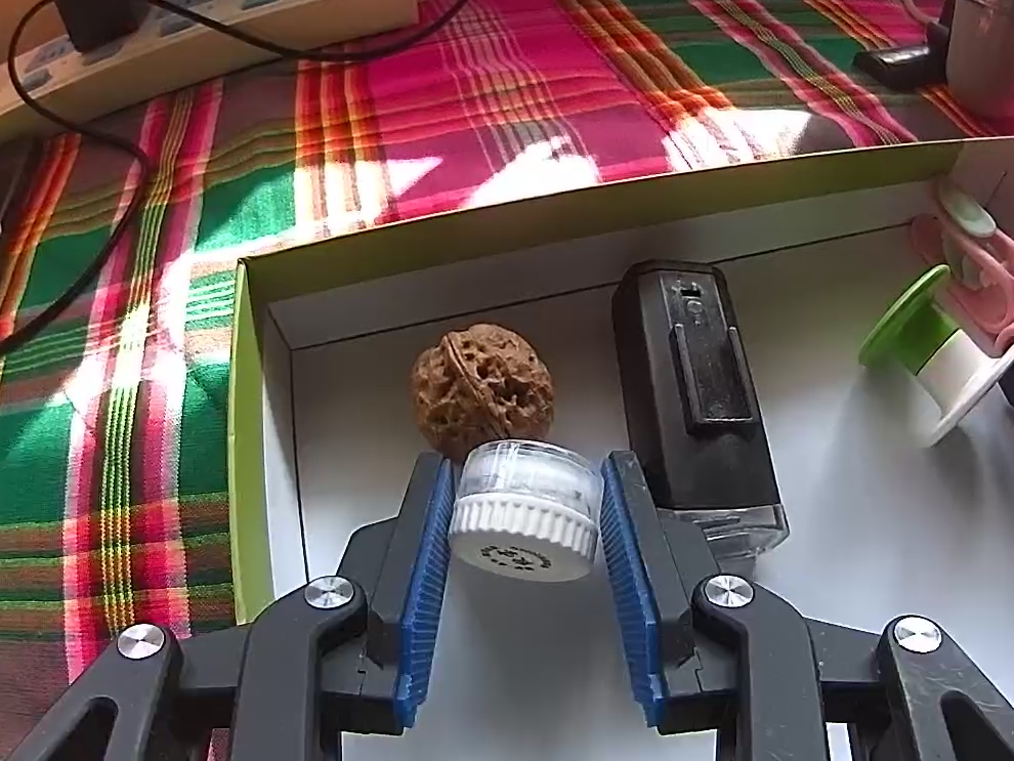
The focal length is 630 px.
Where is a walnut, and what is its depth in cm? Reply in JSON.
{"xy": [481, 389], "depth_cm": 12.0}
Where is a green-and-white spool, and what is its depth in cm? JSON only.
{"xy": [940, 353], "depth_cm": 12.3}
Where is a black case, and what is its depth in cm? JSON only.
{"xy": [689, 394], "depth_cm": 12.0}
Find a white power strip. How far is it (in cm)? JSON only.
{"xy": [187, 46], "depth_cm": 23.5}
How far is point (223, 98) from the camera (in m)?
0.24
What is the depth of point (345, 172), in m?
0.20
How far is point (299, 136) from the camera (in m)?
0.21
